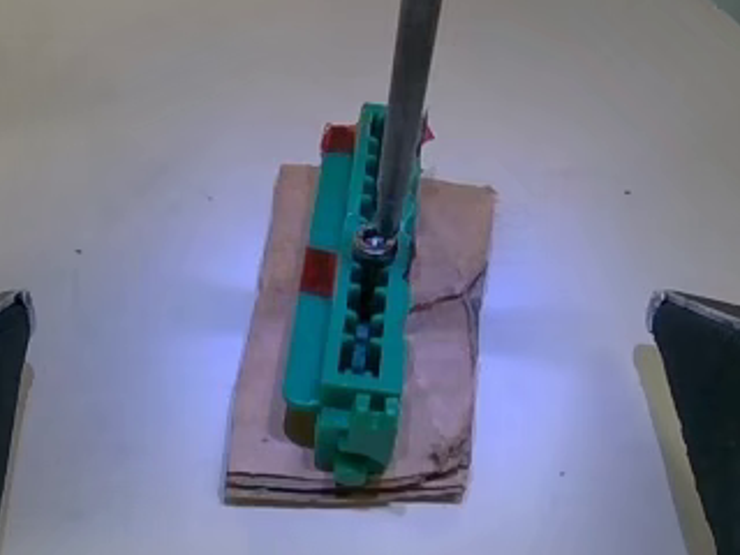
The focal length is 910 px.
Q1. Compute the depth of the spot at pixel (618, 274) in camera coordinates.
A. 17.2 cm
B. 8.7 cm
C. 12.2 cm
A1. C.

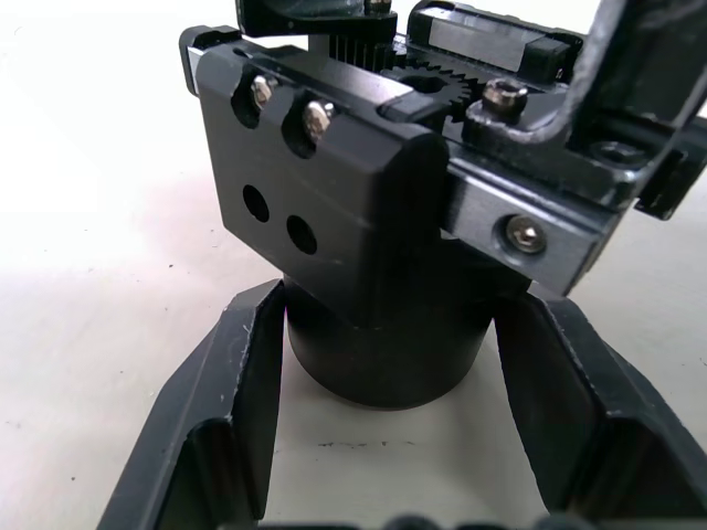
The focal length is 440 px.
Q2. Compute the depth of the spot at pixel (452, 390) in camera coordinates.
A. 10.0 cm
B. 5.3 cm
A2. A.

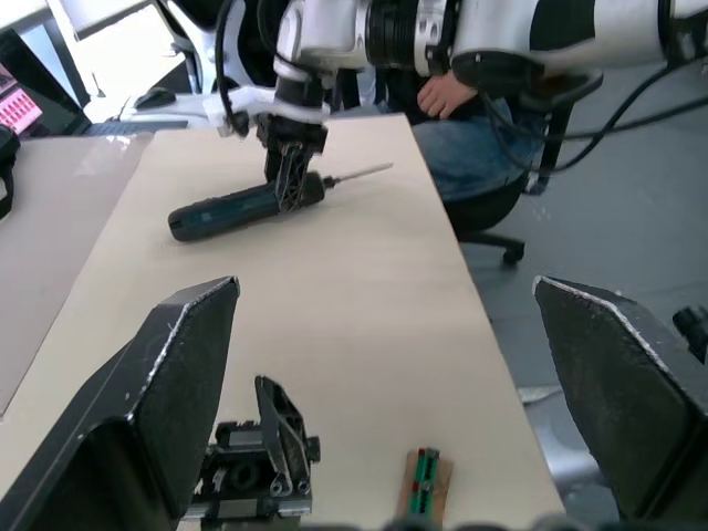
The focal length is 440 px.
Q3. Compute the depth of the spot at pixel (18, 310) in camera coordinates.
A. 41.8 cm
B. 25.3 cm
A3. A.

